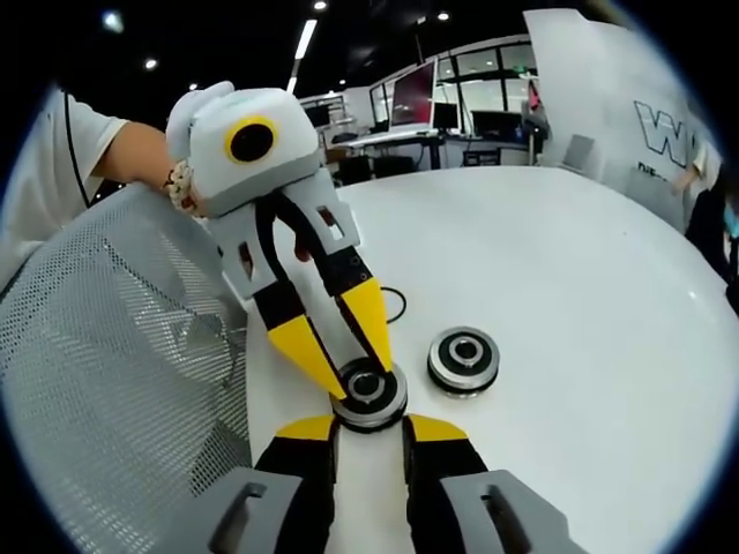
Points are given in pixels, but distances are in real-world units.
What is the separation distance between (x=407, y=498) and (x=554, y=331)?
0.144 metres

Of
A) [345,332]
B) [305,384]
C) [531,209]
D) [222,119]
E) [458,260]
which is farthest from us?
[531,209]

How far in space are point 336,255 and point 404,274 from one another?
104 mm

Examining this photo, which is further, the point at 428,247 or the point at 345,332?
the point at 428,247

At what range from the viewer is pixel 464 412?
114 mm

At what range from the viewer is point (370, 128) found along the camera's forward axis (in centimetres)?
369.7

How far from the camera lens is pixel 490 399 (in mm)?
116

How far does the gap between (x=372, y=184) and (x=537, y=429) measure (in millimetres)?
520

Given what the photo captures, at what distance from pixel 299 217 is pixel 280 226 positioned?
0.278 metres

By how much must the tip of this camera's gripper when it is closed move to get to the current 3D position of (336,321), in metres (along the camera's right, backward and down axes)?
(-0.031, -0.058, -0.041)

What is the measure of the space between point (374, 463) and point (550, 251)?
26.1 cm

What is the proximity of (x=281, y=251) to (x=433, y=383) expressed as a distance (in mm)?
253

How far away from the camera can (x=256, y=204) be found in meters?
0.123

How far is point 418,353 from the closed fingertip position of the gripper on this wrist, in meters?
0.042

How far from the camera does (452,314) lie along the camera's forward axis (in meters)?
0.171

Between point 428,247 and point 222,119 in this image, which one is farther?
point 428,247

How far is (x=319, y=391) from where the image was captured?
0.452 ft

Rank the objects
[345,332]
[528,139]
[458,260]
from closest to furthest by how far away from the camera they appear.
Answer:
[345,332]
[458,260]
[528,139]

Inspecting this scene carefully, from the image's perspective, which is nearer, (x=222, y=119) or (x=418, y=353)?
(x=222, y=119)

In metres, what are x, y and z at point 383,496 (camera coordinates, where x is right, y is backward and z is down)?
(0.005, -0.086, 0.096)

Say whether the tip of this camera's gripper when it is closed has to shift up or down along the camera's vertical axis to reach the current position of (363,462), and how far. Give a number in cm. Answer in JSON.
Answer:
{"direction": "down", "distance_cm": 2.3}

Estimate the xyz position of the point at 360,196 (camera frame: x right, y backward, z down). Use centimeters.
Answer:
(-2.2, -42.6, -17.9)

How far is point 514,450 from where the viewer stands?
0.089 meters

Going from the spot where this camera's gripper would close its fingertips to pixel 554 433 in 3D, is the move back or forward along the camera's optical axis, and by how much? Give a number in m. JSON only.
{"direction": "back", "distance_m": 0.037}

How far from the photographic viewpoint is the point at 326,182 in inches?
5.27

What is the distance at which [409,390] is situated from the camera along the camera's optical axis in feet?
0.430

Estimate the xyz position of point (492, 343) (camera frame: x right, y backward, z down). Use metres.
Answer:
(0.067, -0.124, 0.028)
